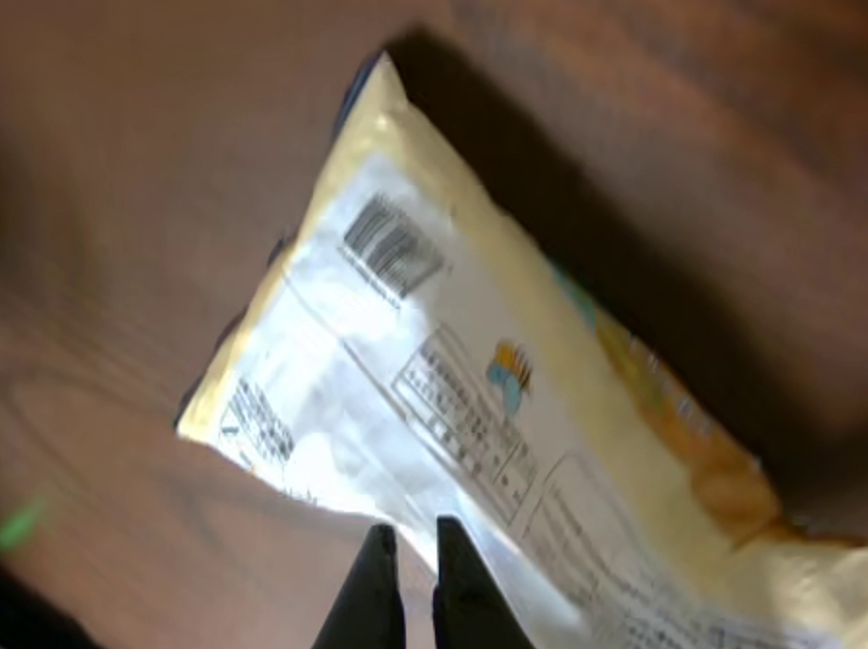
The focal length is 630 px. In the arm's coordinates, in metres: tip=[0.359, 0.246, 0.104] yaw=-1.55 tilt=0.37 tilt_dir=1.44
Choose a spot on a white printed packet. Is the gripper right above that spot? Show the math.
White printed packet: at (430, 387)
Where the gripper would land: (478, 434)
Gap right in the image ≈ -0.011 m
Gap up in the image ≈ 0.009 m
Image right, in the arm's axes = (cos(yaw), sin(yaw)) = (cos(-1.55), sin(-1.55)) = (0.021, -1.000)
Image up, in the arm's axes = (-sin(yaw), cos(yaw)) = (1.000, 0.021)
Move = gap right × image right + gap up × image up = -0.011 × (0.021, -1.000) + 0.009 × (1.000, 0.021) = (0.009, 0.011) m
Goal = tip + move = (0.359, 0.246) + (0.009, 0.011) = (0.368, 0.257) m
Length of the move = √(0.009² + 0.011²) = 0.014 m
Lined up (within 0.02 m)? 0.014 < 0.02, so yes
